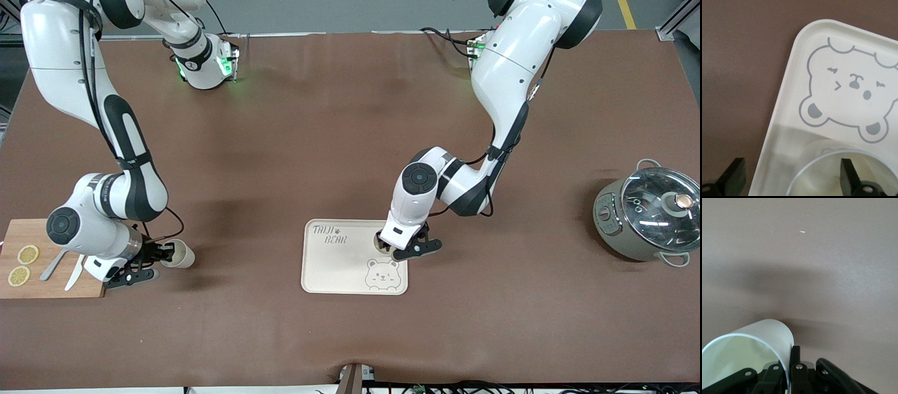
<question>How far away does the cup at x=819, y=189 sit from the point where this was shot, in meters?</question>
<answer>0.195 m.</answer>
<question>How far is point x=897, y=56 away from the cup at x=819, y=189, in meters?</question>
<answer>0.155 m.</answer>
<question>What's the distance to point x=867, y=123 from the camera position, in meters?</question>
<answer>0.204 m.</answer>
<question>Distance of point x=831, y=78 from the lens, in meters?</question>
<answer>0.202 m.</answer>
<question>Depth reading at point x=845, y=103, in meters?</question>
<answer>0.203 m.</answer>
